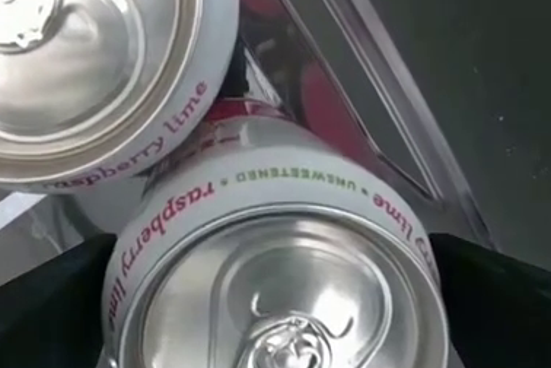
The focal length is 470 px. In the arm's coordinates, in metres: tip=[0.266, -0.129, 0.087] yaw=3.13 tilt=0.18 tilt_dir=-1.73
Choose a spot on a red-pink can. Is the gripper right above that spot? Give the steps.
Red-pink can: at (279, 323)
Spot straight below the gripper: (273, 244)
Gap right in the image ~ -0.002 m
Gap up in the image ~ -0.007 m
Image right, in the arm's axes = (cos(yaw), sin(yaw)) = (cos(3.13), sin(3.13)) = (-1.000, 0.012)
Image up, in the arm's axes = (-sin(yaw), cos(yaw)) = (-0.012, -1.000)
Move = gap right * image right + gap up * image up = -0.002 * (-1.000, 0.012) + (-0.007) * (-0.012, -1.000) = (0.002, 0.007) m
New position = tip + move = (0.266, -0.129) + (0.002, 0.007) = (0.268, -0.122) m
Distance to move = sqrt(0.002**2 + 0.007**2) = 0.007 m
Lined up (within 0.02 m)? 0.007 < 0.02, so yes
